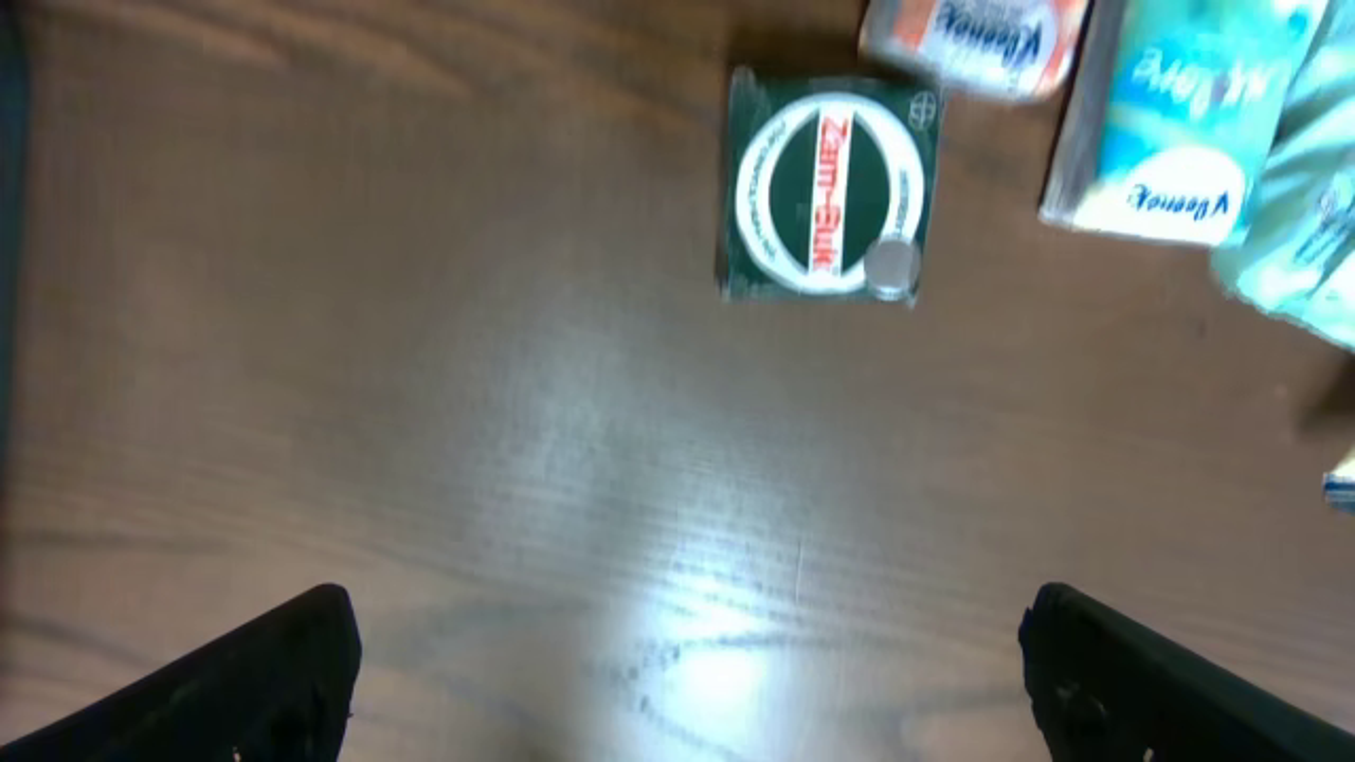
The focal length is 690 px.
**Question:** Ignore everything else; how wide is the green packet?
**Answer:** The true width of the green packet is 5.9 centimeters.

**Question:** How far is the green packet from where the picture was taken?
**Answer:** The estimated depth of the green packet from the camera is 20.0 centimeters.

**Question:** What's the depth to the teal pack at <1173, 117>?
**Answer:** Relative to the camera, the teal pack at <1173, 117> sits at a depth of 18.3 centimeters.

